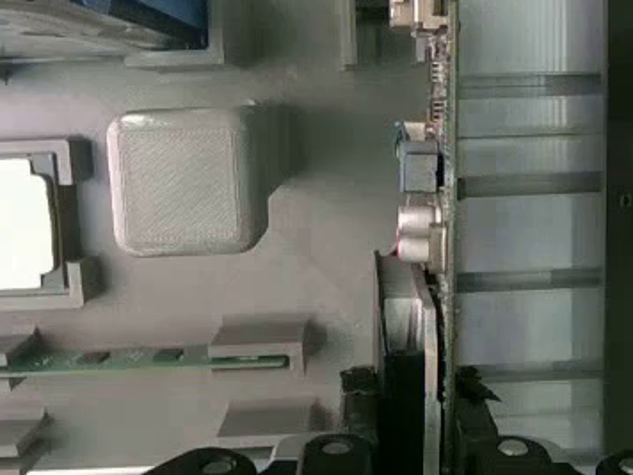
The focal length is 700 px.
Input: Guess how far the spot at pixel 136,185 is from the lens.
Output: 14.1cm
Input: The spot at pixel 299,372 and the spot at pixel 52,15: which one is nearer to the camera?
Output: The spot at pixel 52,15
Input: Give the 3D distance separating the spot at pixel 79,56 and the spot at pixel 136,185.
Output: 14.2cm
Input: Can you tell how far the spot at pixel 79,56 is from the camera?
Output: 26.0cm
